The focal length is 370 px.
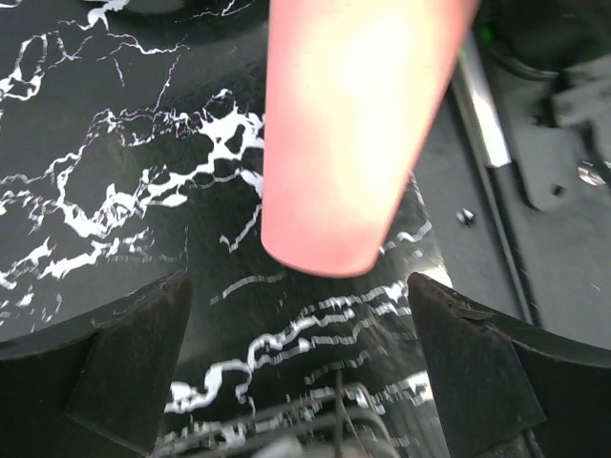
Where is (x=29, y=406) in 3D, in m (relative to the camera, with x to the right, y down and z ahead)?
(-0.046, 0.029, 0.061)

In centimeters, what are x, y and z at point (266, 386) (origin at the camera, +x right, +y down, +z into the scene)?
(-2.8, 10.7, 25.7)

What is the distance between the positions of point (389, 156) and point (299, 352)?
154 mm

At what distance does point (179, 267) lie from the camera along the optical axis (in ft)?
0.798

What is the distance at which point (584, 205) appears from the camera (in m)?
0.210

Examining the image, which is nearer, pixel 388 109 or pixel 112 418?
pixel 112 418

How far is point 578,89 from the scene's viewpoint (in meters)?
0.186

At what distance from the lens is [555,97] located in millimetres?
189

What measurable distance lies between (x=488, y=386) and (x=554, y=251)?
0.551 feet

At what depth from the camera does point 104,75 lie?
220mm

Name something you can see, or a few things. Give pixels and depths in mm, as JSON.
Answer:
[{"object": "salmon-pink cup", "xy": [348, 134], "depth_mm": 143}, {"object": "counter", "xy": [114, 192], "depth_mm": 236}]

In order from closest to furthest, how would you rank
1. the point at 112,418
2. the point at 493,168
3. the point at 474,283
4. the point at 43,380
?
the point at 43,380
the point at 112,418
the point at 493,168
the point at 474,283

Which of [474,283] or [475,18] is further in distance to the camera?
[474,283]

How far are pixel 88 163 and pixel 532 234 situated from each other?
0.275 metres

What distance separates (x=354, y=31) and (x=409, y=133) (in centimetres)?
4.4

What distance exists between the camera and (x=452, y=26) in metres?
0.137

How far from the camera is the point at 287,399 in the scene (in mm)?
258

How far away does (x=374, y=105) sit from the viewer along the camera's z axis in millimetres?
138
